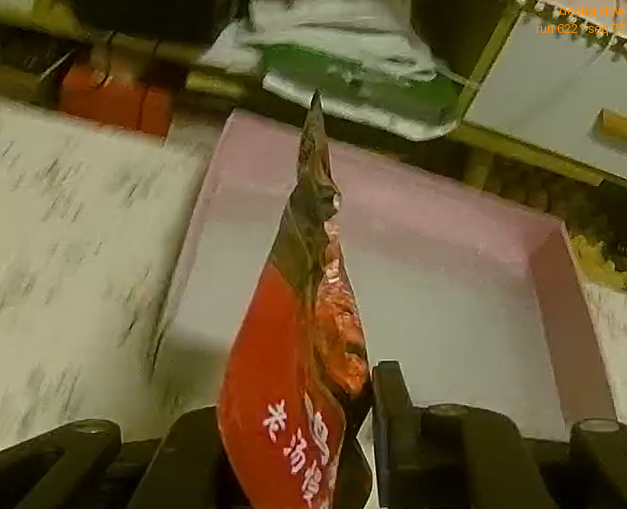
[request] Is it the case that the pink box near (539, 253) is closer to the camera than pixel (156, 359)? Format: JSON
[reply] {"result": false}
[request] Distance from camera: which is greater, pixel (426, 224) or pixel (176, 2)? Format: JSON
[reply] {"result": "pixel (176, 2)"}
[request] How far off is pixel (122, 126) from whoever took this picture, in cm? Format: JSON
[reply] {"result_cm": 85.1}
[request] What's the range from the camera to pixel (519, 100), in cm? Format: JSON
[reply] {"result_cm": 83.2}
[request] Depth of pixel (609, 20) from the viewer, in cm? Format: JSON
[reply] {"result_cm": 75.8}
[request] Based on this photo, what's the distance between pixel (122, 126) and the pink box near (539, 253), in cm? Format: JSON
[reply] {"result_cm": 57.1}
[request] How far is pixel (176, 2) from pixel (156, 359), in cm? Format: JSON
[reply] {"result_cm": 52.9}
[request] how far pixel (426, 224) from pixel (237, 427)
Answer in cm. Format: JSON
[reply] {"result_cm": 40.8}
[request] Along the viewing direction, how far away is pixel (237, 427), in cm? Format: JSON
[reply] {"result_cm": 8.7}
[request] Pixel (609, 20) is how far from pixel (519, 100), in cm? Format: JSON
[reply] {"result_cm": 15.5}
